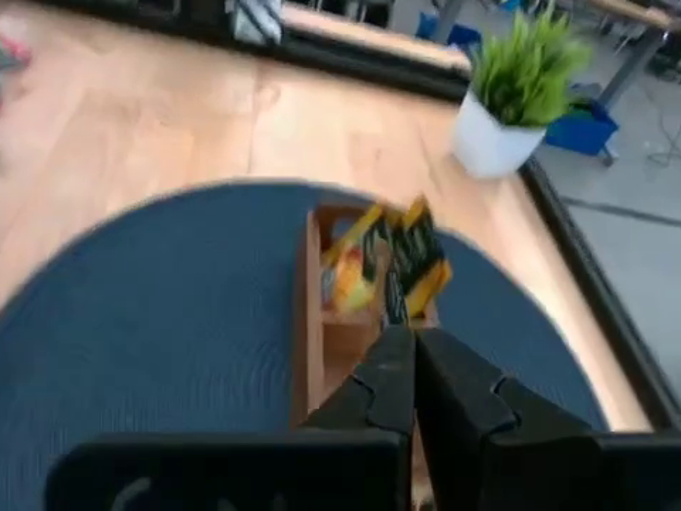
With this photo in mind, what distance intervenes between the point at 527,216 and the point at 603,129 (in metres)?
2.412

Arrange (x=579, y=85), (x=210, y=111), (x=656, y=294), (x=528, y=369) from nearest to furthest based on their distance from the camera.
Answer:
1. (x=528, y=369)
2. (x=210, y=111)
3. (x=656, y=294)
4. (x=579, y=85)

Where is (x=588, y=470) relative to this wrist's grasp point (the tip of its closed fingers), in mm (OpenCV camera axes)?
(3, -2, -73)

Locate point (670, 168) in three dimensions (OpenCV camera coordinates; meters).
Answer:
(2.016, -0.534, 2.672)

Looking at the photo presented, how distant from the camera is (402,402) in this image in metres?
0.066

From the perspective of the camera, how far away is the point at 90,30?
47.1 cm

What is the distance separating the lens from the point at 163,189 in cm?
35.1

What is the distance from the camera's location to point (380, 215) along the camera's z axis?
0.280 meters

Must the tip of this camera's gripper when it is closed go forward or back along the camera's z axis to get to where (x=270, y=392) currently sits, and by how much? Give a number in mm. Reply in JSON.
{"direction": "forward", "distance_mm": 158}

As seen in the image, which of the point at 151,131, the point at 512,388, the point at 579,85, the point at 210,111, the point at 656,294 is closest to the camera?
the point at 512,388

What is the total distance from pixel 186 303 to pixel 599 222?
219.9cm

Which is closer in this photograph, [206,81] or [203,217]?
[203,217]

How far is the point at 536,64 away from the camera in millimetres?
392

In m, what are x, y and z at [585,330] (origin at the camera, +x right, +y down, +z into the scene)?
(0.203, 0.062, 0.367)

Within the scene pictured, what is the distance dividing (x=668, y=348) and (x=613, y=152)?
1400 mm

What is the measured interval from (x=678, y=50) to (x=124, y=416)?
4.693m

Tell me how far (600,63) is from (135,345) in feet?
12.446

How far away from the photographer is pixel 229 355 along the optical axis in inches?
10.82

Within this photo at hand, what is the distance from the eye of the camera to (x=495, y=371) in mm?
76

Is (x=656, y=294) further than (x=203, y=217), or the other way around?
(x=656, y=294)

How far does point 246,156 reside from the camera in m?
0.403

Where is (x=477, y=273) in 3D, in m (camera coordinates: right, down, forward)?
(0.115, 0.015, 0.378)

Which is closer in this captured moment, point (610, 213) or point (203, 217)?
point (203, 217)

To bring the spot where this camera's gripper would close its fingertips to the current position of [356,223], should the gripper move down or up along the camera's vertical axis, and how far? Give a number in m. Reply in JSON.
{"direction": "up", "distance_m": 0.040}

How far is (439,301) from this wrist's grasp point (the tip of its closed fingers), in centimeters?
24.5

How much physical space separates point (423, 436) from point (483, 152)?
41.3cm

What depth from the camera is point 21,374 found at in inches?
9.43
